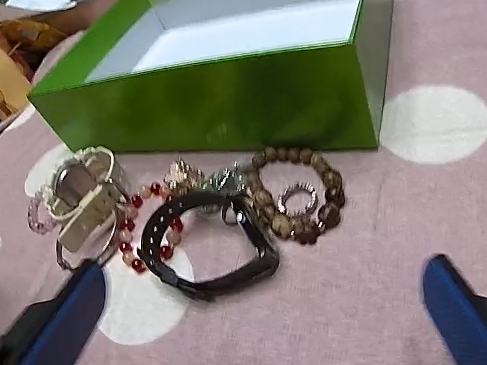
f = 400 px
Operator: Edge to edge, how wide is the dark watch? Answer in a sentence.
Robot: The span of the dark watch from edge to edge is 6 centimetres.
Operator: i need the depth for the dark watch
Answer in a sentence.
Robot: From the look of it, the dark watch is 22 centimetres from the camera.
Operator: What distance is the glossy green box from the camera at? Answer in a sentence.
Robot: The distance from the camera to the glossy green box is 20 centimetres.
